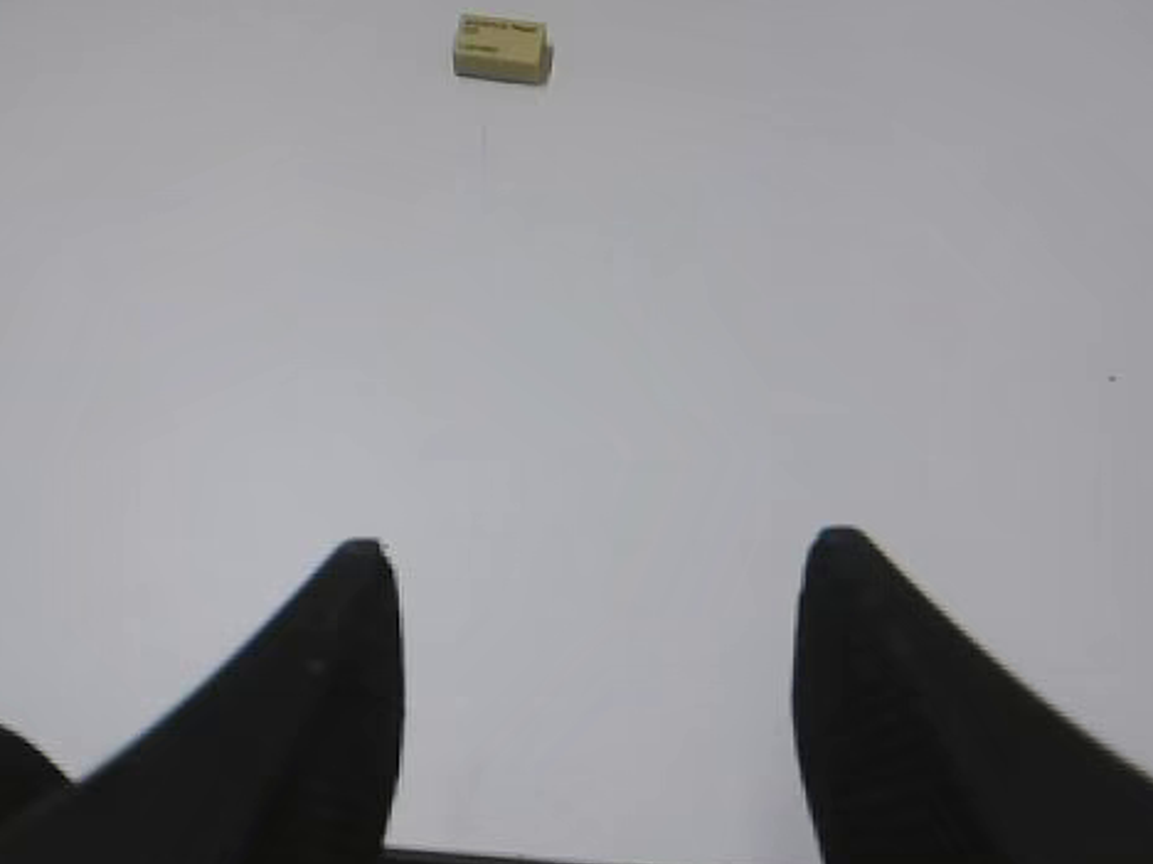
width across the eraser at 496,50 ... 22 millimeters
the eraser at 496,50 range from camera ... 434 millimeters
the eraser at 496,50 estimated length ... 34 millimeters
